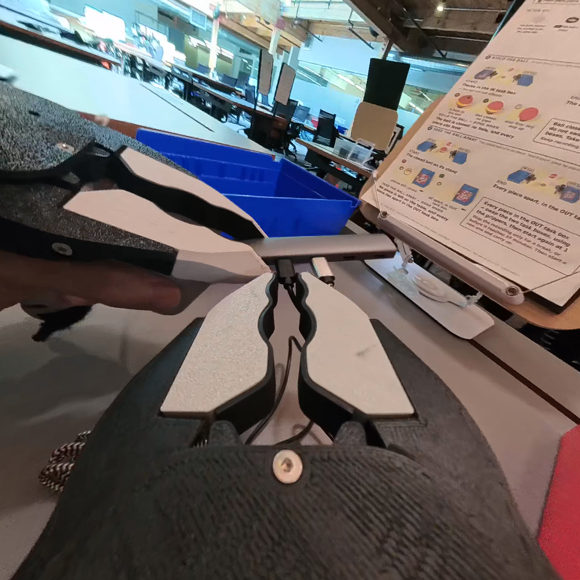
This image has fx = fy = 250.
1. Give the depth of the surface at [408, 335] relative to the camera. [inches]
It's about 13.5 inches away.
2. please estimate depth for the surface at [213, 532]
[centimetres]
Close to 4.2 centimetres.
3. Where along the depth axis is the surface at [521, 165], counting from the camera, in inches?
It's 12.9 inches away.
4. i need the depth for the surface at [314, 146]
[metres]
Close to 2.062 metres.
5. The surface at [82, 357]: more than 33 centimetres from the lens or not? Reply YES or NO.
NO
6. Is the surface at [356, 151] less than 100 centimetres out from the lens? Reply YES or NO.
NO
